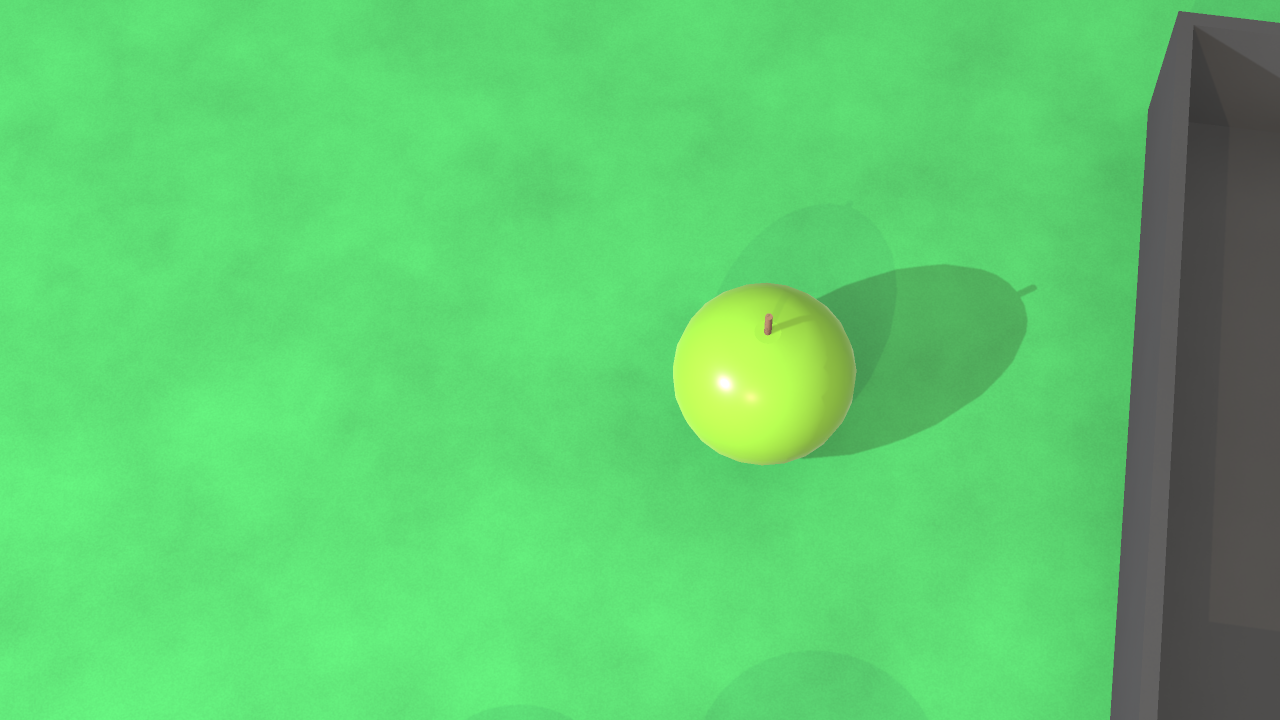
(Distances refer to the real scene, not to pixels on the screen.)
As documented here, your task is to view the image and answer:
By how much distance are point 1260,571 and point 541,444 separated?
249 mm

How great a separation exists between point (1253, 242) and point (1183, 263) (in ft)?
0.091

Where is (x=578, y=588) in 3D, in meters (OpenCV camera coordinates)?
(-0.021, 0.077, 0.817)

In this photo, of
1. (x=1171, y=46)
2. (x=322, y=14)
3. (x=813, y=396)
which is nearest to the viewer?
(x=813, y=396)

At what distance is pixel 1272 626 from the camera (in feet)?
2.644

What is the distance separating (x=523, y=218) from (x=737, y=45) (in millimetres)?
112

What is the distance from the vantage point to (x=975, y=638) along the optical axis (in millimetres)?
808

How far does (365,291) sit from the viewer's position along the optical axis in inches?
34.43

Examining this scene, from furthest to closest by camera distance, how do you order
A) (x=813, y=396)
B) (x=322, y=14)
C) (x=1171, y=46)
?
(x=322, y=14)
(x=1171, y=46)
(x=813, y=396)

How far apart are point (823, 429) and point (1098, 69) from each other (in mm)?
208

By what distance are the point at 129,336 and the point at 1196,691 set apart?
39.1 centimetres

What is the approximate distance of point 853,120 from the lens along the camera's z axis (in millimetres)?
910

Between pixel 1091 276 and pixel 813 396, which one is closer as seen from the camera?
pixel 813 396

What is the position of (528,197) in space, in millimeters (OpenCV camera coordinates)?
(-41, -60, 894)

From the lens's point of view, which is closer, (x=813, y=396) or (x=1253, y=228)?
(x=813, y=396)

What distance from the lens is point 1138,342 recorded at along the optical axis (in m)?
0.848

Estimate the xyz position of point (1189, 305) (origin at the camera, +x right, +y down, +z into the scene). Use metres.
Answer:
(0.197, -0.020, 0.866)

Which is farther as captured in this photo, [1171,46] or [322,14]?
[322,14]

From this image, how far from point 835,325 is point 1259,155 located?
0.643 ft

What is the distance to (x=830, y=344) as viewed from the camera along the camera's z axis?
804 millimetres

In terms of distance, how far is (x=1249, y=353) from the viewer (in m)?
0.857

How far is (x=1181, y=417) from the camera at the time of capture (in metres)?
0.844

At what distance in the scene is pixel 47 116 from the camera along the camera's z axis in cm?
91.3
